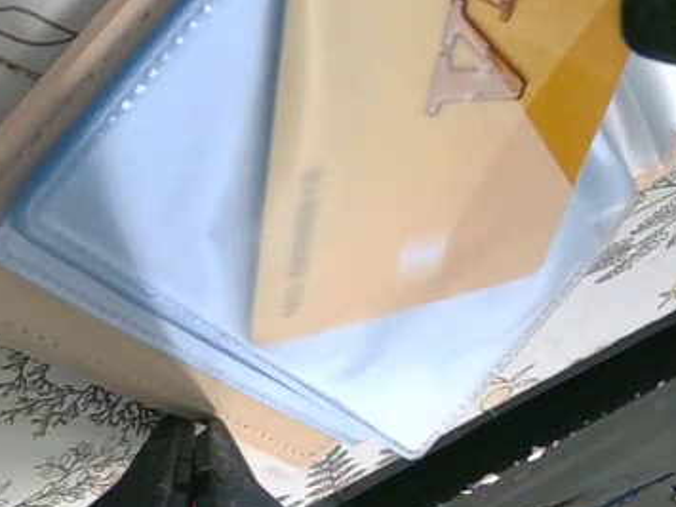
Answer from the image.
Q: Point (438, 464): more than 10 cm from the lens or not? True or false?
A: True
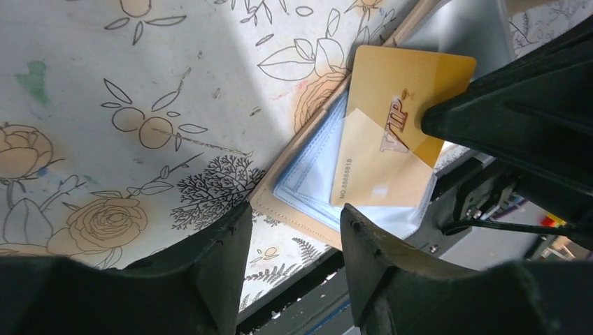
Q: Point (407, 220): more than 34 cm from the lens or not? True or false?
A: False
